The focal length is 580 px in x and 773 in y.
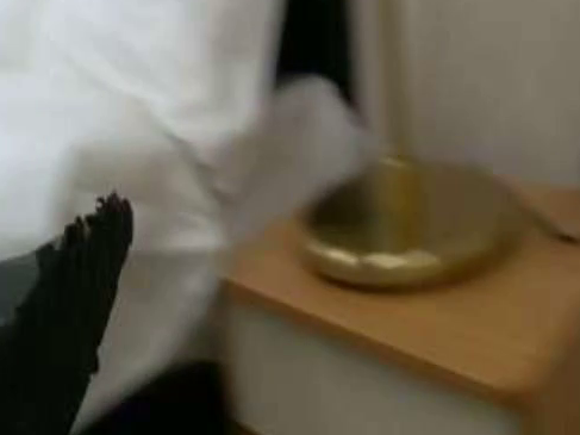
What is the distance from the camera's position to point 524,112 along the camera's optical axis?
29.57 inches

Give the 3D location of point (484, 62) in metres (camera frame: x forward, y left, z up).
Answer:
(0.780, -0.266, 0.160)

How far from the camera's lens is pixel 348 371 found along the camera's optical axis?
1.697 ft

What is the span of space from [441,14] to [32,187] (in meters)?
0.565

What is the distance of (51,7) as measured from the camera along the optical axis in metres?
1.086

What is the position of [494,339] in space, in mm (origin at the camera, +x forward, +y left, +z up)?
(451, -162, -72)

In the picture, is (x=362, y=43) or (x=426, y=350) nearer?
(x=426, y=350)

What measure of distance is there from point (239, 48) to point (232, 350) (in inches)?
12.85

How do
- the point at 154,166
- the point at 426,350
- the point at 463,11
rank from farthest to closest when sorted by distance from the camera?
1. the point at 463,11
2. the point at 154,166
3. the point at 426,350

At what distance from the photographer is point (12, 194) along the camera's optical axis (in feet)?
1.698

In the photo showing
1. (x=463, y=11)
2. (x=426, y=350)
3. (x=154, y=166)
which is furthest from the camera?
(x=463, y=11)

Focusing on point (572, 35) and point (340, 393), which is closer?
point (340, 393)

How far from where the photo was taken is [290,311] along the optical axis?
0.558 m

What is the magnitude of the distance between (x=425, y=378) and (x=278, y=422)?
0.766ft

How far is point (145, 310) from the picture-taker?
0.580 m

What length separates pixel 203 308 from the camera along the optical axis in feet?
2.068

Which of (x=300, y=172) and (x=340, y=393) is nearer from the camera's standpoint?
(x=340, y=393)

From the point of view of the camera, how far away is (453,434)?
1.457 ft

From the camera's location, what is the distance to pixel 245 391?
26.14 inches

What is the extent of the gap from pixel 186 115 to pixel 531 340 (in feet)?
1.606

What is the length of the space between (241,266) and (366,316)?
181 millimetres

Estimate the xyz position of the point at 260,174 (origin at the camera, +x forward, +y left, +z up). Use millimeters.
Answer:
(813, 41, 46)

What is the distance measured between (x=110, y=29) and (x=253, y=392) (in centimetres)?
48.9
